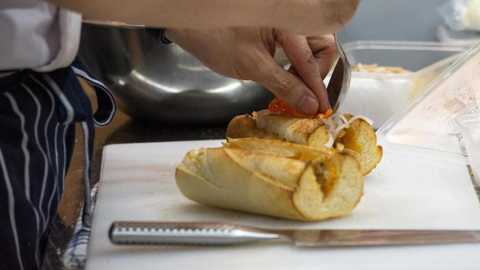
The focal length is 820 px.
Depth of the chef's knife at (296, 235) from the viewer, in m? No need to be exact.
0.59 m
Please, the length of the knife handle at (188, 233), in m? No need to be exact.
0.13 m
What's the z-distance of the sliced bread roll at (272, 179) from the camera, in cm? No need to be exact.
60 cm
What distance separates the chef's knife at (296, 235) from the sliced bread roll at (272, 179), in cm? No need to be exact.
4 cm
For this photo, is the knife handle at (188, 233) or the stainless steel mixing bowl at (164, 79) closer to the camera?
the knife handle
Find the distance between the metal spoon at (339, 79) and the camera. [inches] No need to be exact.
29 in
